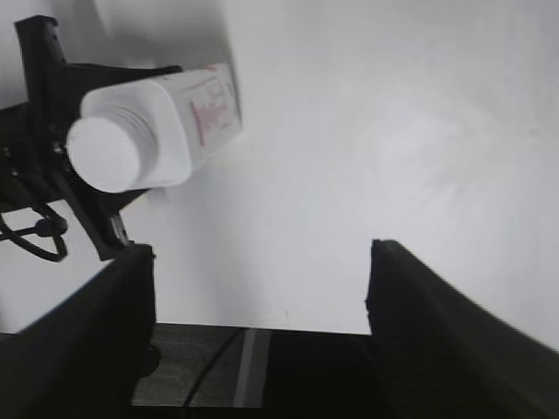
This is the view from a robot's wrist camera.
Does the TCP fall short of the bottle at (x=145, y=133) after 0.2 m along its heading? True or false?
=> False.
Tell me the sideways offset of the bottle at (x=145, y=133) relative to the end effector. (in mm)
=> left: 54
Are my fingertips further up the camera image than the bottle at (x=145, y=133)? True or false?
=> False.
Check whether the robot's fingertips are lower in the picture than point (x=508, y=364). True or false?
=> False.
